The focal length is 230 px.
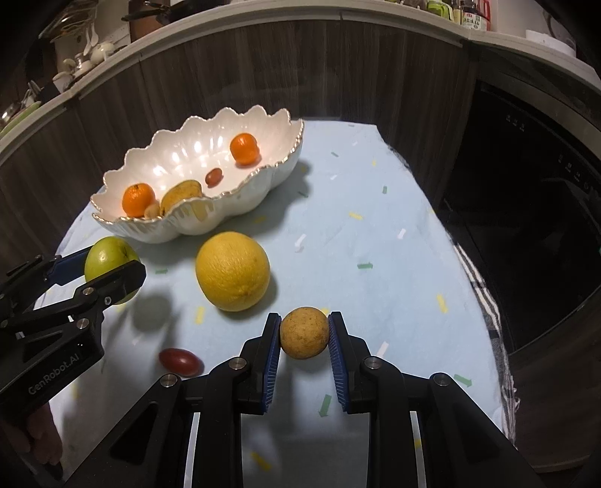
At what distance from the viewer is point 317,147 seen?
1.096 ft

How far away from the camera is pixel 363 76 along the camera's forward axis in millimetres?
470

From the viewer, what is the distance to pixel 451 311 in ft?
0.503

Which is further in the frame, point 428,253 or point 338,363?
point 428,253

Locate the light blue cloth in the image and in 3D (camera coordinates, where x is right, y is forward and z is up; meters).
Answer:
(376,240), at (0.066, 0.205, 0.017)

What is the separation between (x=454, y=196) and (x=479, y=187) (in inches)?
5.56

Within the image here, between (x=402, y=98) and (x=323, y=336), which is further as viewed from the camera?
(x=402, y=98)

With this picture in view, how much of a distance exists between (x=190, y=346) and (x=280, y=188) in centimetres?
19.7

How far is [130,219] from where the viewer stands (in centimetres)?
14.5

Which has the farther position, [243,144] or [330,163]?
[330,163]

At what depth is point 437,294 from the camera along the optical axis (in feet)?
0.539

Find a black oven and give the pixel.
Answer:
(533, 195)

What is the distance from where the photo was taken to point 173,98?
0.496 meters

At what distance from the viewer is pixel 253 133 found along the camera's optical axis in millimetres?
315

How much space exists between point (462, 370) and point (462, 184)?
69.6 cm

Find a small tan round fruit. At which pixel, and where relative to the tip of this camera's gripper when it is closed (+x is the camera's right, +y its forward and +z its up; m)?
(304, 332), offset (-0.001, -0.026, 0.003)

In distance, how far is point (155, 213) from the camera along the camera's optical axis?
0.226 metres

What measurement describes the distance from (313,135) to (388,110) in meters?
0.366

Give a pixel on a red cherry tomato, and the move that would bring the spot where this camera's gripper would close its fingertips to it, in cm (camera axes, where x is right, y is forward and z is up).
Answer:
(179, 361), offset (-8.6, 0.2, -3.3)

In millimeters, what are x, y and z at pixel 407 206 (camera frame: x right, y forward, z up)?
(111, 228, 57)

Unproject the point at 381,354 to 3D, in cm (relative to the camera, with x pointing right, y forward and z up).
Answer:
(5.2, 14.3, -6.5)
